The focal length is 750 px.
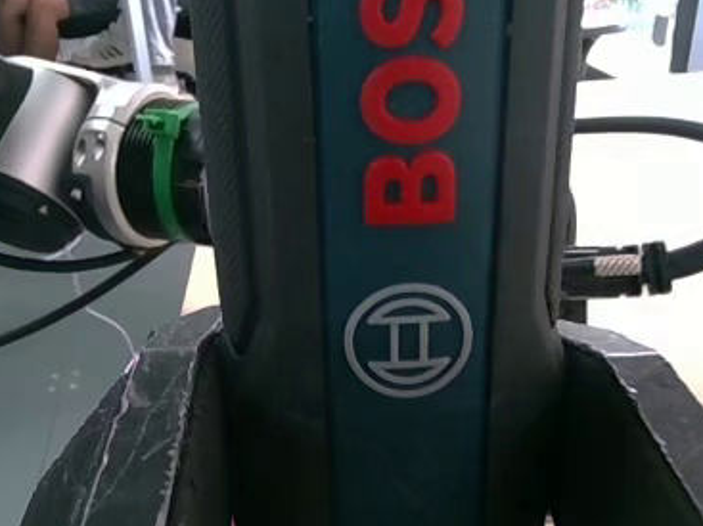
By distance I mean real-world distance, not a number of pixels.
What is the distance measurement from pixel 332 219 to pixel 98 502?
3.0 cm

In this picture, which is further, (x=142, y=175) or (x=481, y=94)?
(x=142, y=175)

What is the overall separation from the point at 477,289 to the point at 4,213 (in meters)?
0.26

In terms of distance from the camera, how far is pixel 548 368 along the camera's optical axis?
7.6cm

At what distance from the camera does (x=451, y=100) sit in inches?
2.43

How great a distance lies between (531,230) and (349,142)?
0.71 inches

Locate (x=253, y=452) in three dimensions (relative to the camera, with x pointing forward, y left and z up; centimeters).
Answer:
(8.0, 1.0, -2.0)

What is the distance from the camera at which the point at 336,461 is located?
73 mm

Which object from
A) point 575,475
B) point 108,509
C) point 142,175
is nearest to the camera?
point 108,509

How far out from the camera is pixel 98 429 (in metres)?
0.07

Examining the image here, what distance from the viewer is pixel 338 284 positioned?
0.07 meters

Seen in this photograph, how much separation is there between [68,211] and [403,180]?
25.7 cm

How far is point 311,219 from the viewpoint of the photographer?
65mm

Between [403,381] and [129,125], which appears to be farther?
[129,125]

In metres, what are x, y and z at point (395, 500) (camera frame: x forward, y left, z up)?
(0.075, -0.004, -0.024)

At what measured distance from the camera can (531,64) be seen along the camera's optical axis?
0.06 m

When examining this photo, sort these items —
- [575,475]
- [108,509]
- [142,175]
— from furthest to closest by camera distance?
[142,175] → [575,475] → [108,509]

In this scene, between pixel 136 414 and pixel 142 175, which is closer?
pixel 136 414

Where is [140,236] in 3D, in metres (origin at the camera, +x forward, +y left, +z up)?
(0.299, 0.085, 0.011)

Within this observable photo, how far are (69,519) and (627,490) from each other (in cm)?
4.9

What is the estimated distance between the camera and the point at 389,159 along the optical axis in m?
0.06

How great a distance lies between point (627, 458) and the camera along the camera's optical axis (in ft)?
0.23
